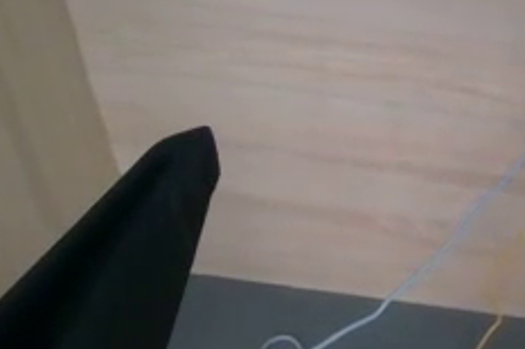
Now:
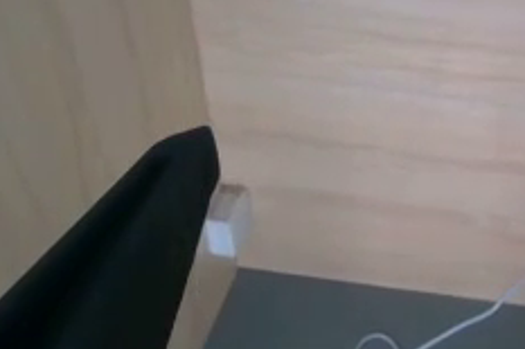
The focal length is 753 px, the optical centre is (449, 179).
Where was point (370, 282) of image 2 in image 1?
[281, 283]
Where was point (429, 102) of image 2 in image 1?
[315, 100]
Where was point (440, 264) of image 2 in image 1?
[348, 265]
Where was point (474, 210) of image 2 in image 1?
[374, 210]
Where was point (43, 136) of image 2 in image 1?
out of view
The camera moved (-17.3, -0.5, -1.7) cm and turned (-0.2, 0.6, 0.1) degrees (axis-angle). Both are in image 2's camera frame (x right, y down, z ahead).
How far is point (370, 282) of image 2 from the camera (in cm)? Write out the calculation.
In image 1: (281, 283)
Lens distortion: small
With the camera's turn undone = (281, 283) rotated by (0.2, -0.6, -0.1) degrees = (273, 281)
Shift in x = 273 - 370 = -97 px
Pixels from centre = 273 - 449 = -176 px
Depth = (focal length * move right - pixels from centre * move ahead) / shift = (753 * (-17.3) - (-176) * (-1.7)) / (-97) = (-13026.9 - 299.2) / (-97) = -13326.1 / (-97) = 137.4 cm
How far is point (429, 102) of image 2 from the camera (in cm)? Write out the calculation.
In image 1: (315, 100)
Lens distortion: small
With the camera's turn undone = (315, 100) rotated by (0.2, -0.6, -0.1) degrees = (307, 97)
Shift in x = 307 - 429 = -122 px
Pixels from centre = 307 - 449 = -142 px
Depth = (focal length * move right - pixels from centre * move ahead) / shift = (753 * (-17.3) - (-142) * (-1.7)) / (-122) = (-13026.9 - 241.4) / (-122) = -13268.3 / (-122) = 108.8 cm
